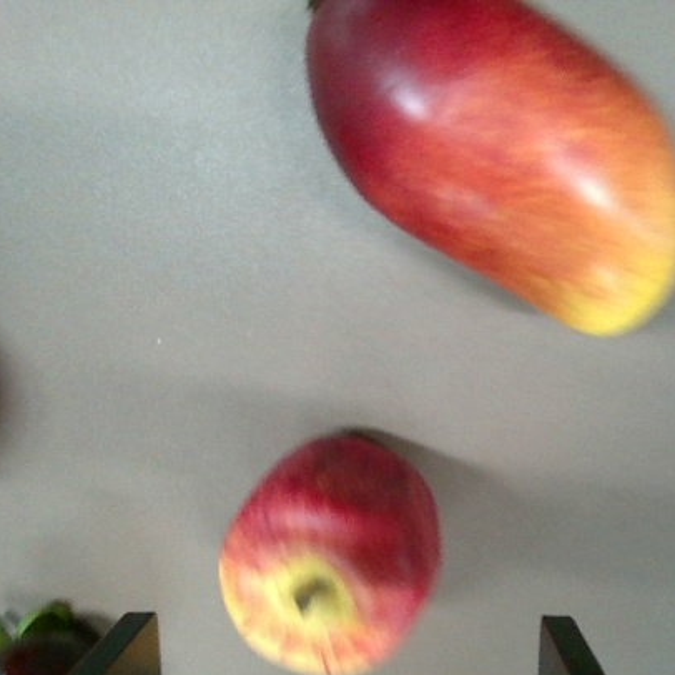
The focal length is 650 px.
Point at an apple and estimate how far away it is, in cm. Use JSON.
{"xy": [331, 554], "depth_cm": 18.4}
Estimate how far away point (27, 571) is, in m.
0.29
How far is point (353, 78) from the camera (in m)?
0.16
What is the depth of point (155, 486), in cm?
26.3
